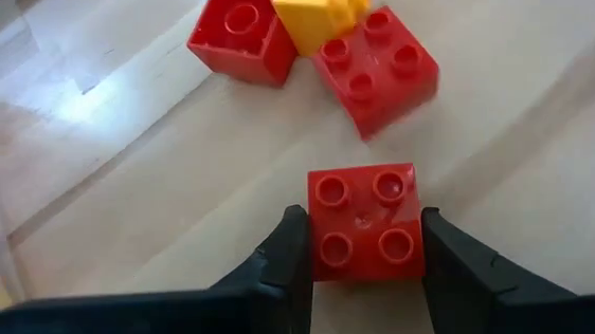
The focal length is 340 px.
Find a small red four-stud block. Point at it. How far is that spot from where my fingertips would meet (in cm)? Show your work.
Where the fingertips would meet: pixel (371, 224), depth: about 11.0 cm
Small red four-stud block: pixel (363, 225), depth: about 9.3 cm
Ahead = object depth - fingertip depth = 9.3 - 11.0 = -1.7 cm
Right of the fingertips: about -0.4 cm
Down from the fingertips: about -0.3 cm
Distance = sqrt(ahead^2 + right^2 + down^2) = sqrt((-1.7)^2 + (-0.4)^2 + (-0.3)^2) = 1.8 cm
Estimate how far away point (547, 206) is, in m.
0.103
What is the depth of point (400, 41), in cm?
10.5
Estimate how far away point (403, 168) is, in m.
0.096
